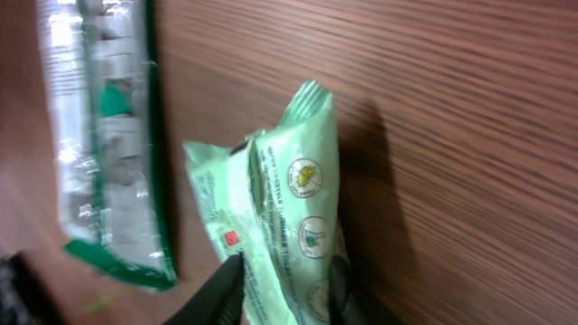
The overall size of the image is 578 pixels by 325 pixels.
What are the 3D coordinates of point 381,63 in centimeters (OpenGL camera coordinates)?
(3.5, 3.7, -11.0)

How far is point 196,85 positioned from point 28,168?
31.3 cm

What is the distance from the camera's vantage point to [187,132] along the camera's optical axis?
17.6cm

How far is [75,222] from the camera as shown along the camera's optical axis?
246 mm

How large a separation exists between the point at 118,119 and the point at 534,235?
21.6cm

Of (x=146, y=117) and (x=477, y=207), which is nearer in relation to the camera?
(x=477, y=207)

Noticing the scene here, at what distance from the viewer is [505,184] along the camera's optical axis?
0.311ft

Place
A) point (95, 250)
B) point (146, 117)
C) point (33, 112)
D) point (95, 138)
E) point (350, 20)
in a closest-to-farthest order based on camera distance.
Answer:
point (350, 20)
point (146, 117)
point (95, 138)
point (95, 250)
point (33, 112)

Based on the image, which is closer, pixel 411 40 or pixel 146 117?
pixel 411 40

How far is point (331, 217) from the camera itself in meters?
0.094

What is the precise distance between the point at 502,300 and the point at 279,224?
8.0 cm

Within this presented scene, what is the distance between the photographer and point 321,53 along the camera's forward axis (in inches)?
4.81

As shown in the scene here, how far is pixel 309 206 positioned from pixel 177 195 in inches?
4.99

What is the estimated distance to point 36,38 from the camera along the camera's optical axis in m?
0.272

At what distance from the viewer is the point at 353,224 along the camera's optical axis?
125mm

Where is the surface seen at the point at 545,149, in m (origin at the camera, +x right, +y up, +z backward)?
(0.077, 0.004, -0.088)

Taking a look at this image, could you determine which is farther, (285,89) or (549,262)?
(285,89)

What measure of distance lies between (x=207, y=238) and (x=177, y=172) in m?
0.046

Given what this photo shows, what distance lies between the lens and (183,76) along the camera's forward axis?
0.556 feet

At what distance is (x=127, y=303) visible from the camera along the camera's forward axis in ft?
0.830

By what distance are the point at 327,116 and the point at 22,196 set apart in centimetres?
45.3

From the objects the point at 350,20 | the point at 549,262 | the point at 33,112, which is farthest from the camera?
the point at 33,112

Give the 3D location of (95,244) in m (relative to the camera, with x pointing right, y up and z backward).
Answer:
(-0.157, -0.067, -0.236)
